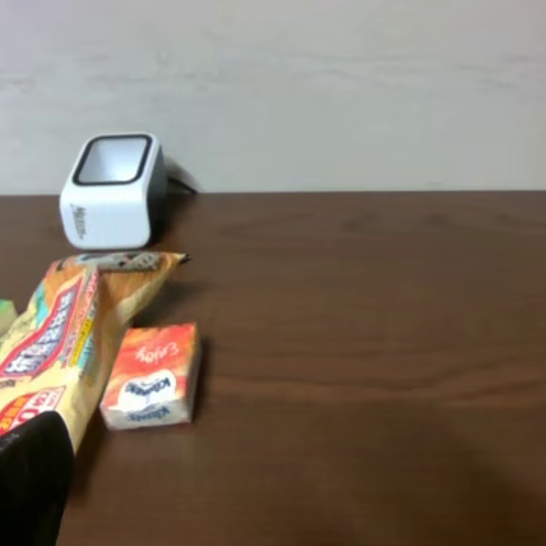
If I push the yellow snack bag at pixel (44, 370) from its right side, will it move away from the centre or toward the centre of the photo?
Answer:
away from the centre
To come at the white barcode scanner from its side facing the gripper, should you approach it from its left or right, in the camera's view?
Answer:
right
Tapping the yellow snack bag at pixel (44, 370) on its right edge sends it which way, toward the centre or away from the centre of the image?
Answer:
away from the centre
